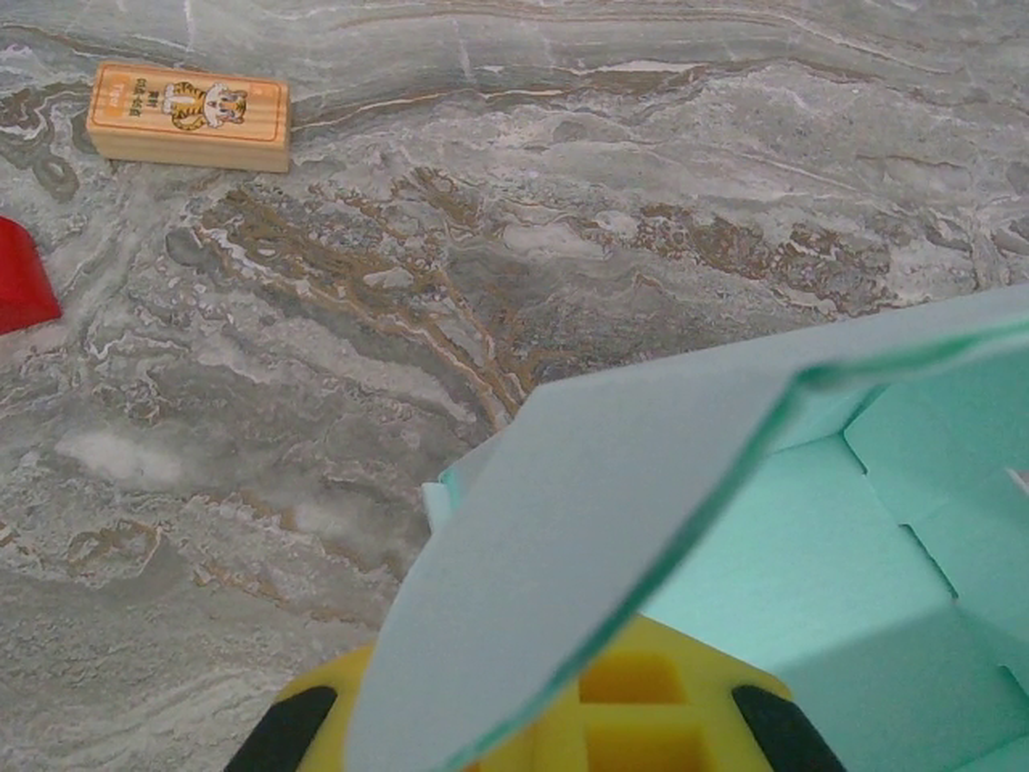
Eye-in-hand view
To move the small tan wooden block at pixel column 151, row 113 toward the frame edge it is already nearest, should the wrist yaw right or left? Right
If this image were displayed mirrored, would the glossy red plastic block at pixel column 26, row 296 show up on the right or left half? Right
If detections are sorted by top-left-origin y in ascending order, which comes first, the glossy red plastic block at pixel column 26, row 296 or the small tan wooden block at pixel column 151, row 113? The small tan wooden block
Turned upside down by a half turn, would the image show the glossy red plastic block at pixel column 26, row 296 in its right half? Yes
